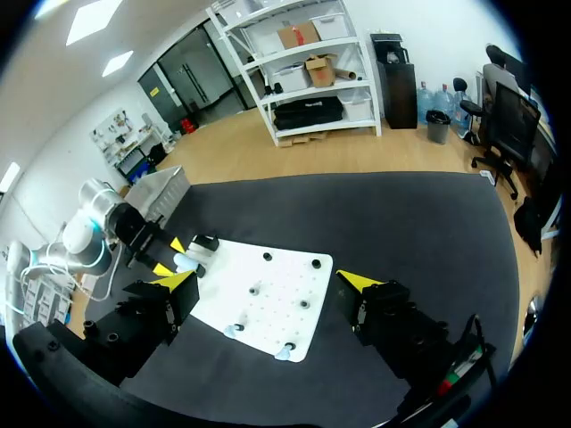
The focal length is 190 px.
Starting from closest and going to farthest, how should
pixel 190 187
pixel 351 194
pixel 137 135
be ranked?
1. pixel 351 194
2. pixel 190 187
3. pixel 137 135

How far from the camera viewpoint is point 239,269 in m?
0.304

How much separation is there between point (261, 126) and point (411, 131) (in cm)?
205.0

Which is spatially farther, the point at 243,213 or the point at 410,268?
the point at 243,213

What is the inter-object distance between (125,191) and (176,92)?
98.02 inches

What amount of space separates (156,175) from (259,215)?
1.677 ft

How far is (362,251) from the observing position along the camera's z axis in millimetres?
250

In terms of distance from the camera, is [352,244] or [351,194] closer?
[352,244]

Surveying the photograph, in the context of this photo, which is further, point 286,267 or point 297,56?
point 297,56

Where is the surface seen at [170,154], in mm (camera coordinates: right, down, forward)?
(-2346, -1225, 3746)

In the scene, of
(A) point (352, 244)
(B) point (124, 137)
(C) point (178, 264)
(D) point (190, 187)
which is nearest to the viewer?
(A) point (352, 244)

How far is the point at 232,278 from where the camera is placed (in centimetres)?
29.7

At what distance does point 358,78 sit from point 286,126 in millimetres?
934

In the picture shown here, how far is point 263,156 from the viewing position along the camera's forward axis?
2.035m

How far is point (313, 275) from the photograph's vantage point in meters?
0.253

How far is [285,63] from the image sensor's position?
61.63 inches

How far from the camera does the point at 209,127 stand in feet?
12.597

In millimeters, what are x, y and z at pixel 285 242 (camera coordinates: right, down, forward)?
(19, 57, 315)

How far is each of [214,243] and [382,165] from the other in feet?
4.728

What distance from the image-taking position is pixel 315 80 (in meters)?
1.323

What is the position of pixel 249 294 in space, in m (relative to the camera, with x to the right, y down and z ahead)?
(-0.037, 0.133, 0.268)

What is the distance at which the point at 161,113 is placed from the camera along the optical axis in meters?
3.849

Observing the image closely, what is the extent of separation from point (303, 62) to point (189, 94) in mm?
3205
